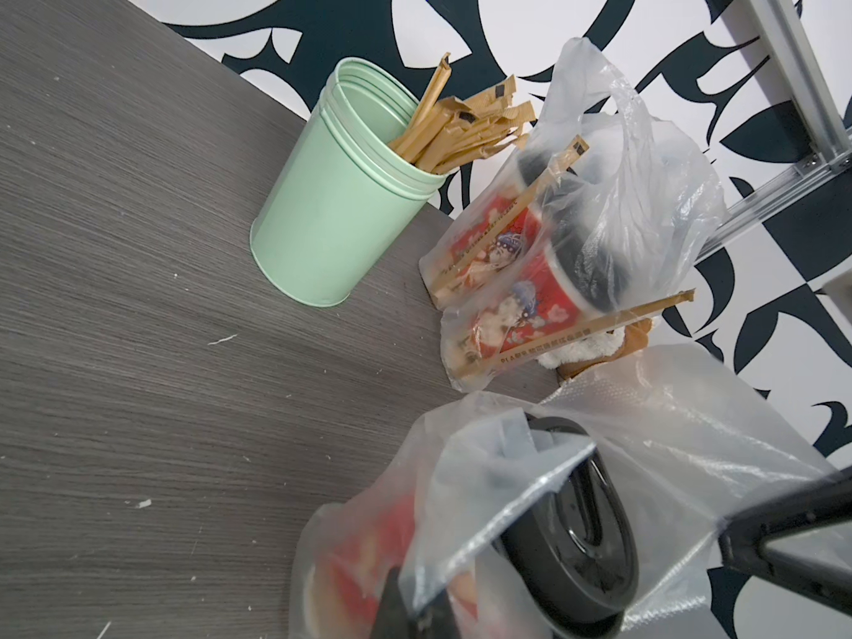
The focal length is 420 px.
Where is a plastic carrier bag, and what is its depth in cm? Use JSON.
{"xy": [566, 254], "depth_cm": 34.4}
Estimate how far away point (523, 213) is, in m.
0.379
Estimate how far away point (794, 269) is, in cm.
64.9
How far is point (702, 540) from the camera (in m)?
0.175
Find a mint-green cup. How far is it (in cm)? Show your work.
Pixel: (347, 192)
Opposite edges: (289, 158), (409, 221)
Size in pixels = sqrt((409 - 289)**2 + (221 - 158)**2) = 136 px
True size ~ 9.6 cm
Depth = focal length * true size / size in pixels = 420 * 9.6 / 136 = 29.6 cm
